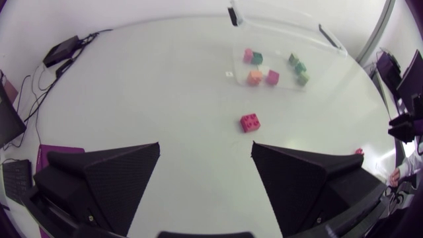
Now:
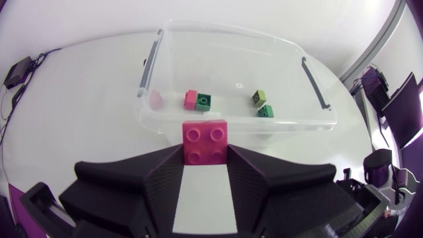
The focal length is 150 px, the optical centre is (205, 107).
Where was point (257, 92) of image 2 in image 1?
[292, 54]
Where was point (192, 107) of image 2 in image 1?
[249, 60]
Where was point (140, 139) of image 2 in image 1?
[213, 80]
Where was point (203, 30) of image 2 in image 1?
[256, 6]
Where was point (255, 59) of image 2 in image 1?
[289, 27]
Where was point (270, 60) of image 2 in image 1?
[298, 28]
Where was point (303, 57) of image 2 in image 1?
[319, 24]
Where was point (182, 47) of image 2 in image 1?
[243, 16]
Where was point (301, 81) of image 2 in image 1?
[321, 40]
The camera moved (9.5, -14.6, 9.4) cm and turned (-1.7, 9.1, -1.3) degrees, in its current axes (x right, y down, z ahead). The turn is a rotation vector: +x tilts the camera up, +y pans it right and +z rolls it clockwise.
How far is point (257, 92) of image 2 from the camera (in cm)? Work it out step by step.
Match in image 1: (292, 54)
Lens distortion: too large to triangulate
Depth ~ 35.7 cm
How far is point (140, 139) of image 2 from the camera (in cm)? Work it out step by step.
Match in image 1: (213, 80)
Lens distortion: too large to triangulate
Depth ~ 27.9 cm
